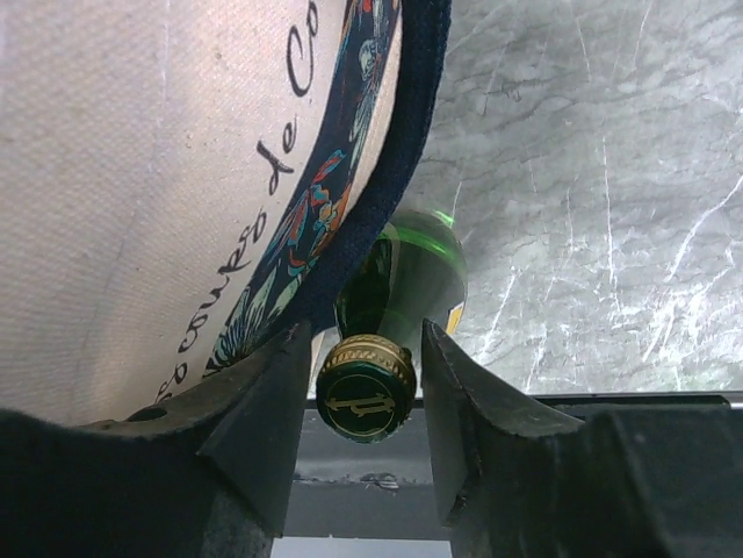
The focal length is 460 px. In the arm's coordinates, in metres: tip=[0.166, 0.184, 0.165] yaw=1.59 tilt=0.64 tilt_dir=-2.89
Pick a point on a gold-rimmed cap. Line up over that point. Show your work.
Gold-rimmed cap: pixel (366, 390)
Where the gripper would land: (363, 332)
Offset right in the picture ~ 0.007 m
Offset up in the picture ~ -0.005 m
Picture right, in the arm's axes = (cos(yaw), sin(yaw)) = (cos(1.59), sin(1.59)) = (-0.019, 1.000)
Picture up, in the arm's axes = (-sin(yaw), cos(yaw)) = (-1.000, -0.019)
Move = offset right * picture right + offset up * picture up = 0.007 * (-0.019, 1.000) + (-0.005) * (-1.000, -0.019) = (0.005, 0.007) m
Goal = tip + move = (0.166, 0.184) + (0.005, 0.007) = (0.171, 0.191) m
Distance to move = sqrt(0.005**2 + 0.007**2) = 0.009 m
Lined up already (within 0.02 m)? 0.009 < 0.02, so yes
